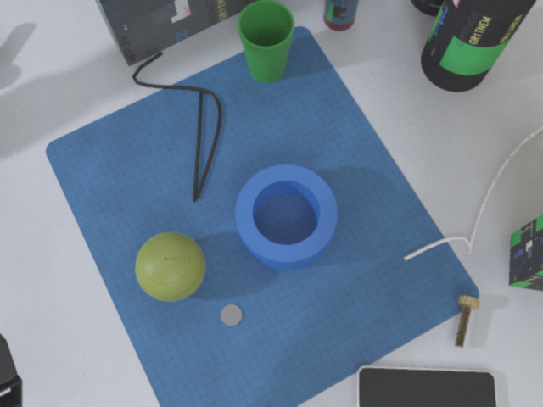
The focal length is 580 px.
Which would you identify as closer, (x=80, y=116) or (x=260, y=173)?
(x=260, y=173)

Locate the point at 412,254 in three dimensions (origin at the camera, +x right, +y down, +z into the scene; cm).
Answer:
(16.5, 6.0, 67.8)

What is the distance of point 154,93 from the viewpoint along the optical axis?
0.750m

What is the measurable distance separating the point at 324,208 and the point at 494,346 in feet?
0.807

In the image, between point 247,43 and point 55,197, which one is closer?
point 247,43

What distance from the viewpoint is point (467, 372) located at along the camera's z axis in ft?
2.078

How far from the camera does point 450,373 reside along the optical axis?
633 millimetres

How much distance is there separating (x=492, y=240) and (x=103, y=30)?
569mm

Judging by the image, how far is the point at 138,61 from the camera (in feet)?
2.503

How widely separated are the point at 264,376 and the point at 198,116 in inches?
12.88

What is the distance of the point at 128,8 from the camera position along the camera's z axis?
0.668 metres

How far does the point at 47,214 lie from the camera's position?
70.1 cm

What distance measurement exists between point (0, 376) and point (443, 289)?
46.6 centimetres

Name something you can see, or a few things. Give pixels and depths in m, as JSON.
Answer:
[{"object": "coin", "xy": [231, 315], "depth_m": 0.660}, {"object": "cup", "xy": [265, 31], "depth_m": 0.728}]

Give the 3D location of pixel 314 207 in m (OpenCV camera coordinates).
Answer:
(0.051, 0.005, 0.687)

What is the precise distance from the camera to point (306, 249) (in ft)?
2.086

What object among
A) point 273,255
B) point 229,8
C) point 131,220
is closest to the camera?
point 273,255

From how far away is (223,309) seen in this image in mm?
662
